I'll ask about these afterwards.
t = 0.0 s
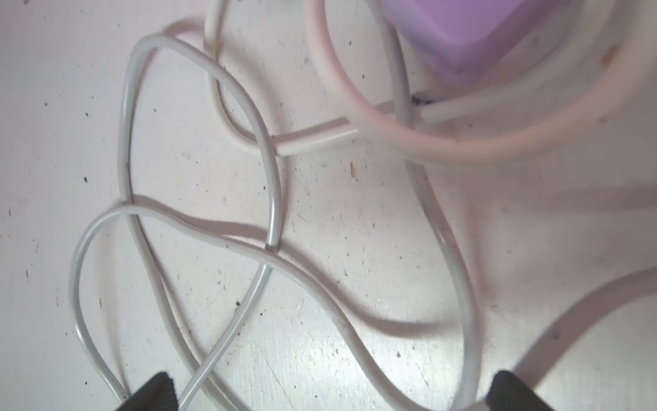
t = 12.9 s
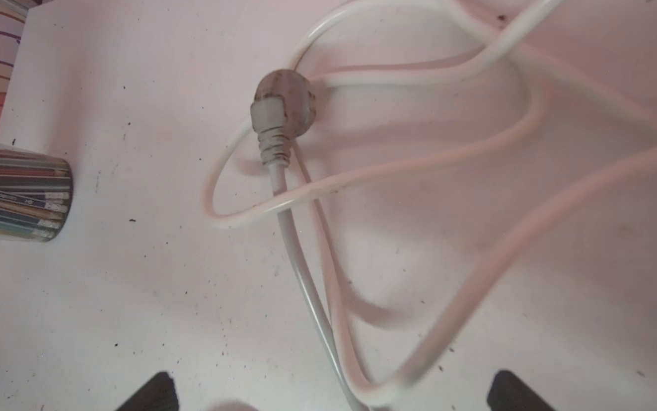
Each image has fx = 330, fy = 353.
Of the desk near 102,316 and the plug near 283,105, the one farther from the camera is the desk.
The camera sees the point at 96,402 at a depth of 0.270 m.
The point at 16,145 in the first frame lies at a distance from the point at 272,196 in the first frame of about 0.308 m.
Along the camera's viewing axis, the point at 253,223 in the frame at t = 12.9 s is 0.216 m out.
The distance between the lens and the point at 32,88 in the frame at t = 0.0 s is 0.304 m.
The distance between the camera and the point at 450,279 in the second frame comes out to 0.155 m.
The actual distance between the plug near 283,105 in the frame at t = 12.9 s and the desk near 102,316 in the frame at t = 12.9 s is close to 0.245 m.
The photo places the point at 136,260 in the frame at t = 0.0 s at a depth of 0.251 m.
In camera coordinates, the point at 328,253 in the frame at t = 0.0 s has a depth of 0.179 m.
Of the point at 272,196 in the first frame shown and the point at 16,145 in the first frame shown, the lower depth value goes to the point at 272,196 in the first frame shown.
